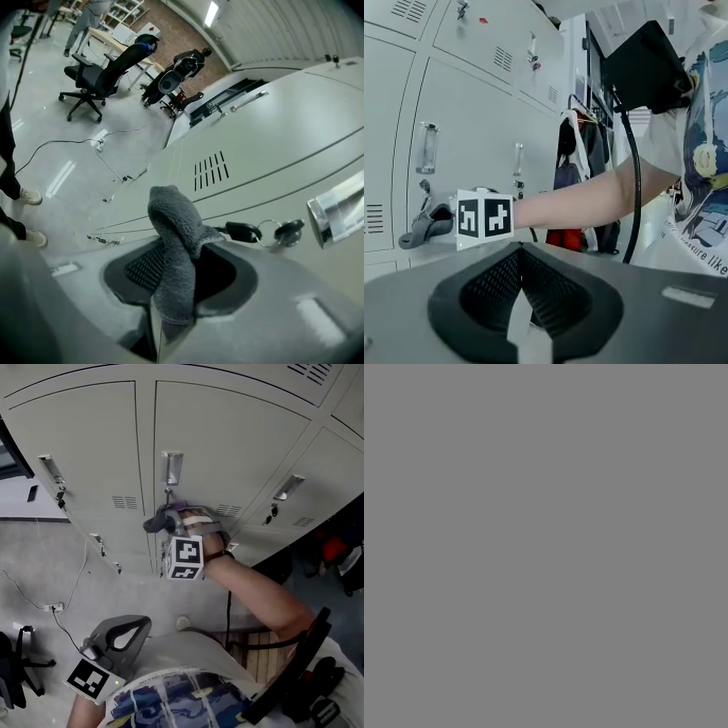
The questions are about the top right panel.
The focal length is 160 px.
i need the depth for the cloth at [426, 226] 25.0cm
Find the depth of pixel [378, 129]. 18.5cm
Can you tell how far pixel [539, 87] is from the camera? 54.8cm
Tell me whether pixel [476, 117] is closer to the camera than pixel [401, 214]. Return a boolean. False
How far away does pixel [415, 169] sit from the point where this was shot? 26.1cm
What's the distance to pixel [544, 210] from the camera position? 30.7cm
